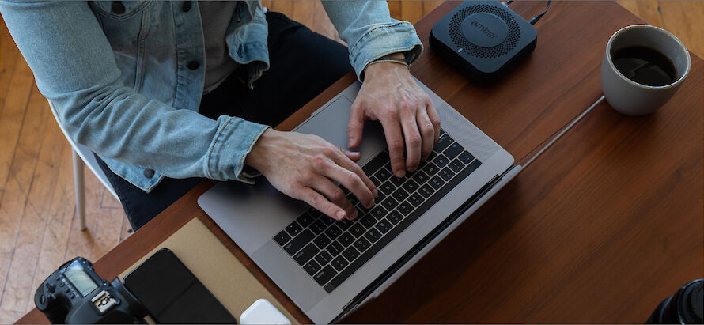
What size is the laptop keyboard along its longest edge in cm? 24.9 cm
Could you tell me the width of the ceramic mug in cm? 10.4 cm
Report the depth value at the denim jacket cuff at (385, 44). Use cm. 115.4 cm
